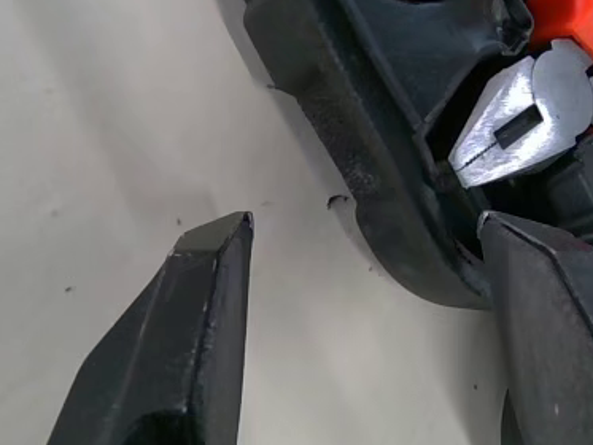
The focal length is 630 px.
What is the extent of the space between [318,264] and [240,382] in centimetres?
4.1

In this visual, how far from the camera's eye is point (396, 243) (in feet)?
0.383

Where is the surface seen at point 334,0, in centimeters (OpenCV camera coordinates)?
(0.6, -3.6, 10.1)

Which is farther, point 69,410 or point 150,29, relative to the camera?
point 150,29

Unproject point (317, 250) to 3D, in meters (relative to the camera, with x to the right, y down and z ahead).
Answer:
(0.004, 0.006, 0.127)

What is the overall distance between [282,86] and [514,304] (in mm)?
55

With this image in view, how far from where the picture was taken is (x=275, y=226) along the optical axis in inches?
4.83

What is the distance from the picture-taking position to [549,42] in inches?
4.96

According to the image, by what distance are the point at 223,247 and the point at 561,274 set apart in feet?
0.140

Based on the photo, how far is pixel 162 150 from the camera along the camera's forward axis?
4.43 inches

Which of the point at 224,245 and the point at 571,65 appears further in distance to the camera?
the point at 571,65

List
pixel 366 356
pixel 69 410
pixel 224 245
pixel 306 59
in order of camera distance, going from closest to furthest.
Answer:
pixel 69 410 → pixel 224 245 → pixel 306 59 → pixel 366 356

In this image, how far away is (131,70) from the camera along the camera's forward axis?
111mm

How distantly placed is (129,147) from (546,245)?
0.070 meters

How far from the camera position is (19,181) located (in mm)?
101

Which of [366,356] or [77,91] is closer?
[77,91]

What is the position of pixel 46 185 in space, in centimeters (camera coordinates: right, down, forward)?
(-4.0, -0.6, 10.3)

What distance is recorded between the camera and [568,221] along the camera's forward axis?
12.7cm

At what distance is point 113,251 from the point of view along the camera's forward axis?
0.107 meters

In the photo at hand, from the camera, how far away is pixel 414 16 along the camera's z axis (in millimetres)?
109

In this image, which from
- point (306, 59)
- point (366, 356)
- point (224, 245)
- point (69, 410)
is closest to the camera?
point (69, 410)
